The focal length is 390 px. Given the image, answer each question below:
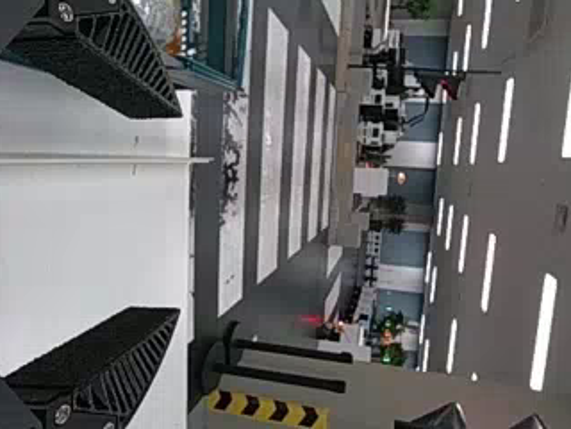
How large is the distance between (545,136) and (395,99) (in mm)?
5682

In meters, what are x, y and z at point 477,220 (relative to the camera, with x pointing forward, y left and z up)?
(7.067, -3.644, -0.120)

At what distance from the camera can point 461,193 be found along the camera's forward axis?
8.89 m

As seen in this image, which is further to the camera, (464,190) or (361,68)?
(464,190)

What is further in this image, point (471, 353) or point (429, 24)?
point (429, 24)

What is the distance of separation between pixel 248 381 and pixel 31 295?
2.51 m

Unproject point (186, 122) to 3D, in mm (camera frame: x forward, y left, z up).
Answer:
(640, 159, 149)

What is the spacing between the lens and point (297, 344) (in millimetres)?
5097

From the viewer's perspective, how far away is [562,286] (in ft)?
10.88

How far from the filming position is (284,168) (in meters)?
3.80

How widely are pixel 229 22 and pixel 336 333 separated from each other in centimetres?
694.4

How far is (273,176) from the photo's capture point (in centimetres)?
353.4

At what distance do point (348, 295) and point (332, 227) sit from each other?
17.198ft

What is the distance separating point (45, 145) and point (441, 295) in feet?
36.02

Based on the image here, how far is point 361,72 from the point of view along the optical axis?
6.36 metres

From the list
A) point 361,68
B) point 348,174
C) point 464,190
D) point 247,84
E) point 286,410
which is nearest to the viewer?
point 286,410

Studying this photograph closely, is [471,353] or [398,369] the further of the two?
[471,353]

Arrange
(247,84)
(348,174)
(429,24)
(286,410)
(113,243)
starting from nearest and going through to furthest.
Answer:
(113,243), (286,410), (247,84), (348,174), (429,24)

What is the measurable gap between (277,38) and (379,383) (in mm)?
2858

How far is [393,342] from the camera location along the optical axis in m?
10.43

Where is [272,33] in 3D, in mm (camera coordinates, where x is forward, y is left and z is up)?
(3141, 103, 1472)

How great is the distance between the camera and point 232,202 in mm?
2696

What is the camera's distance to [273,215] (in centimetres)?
363.4
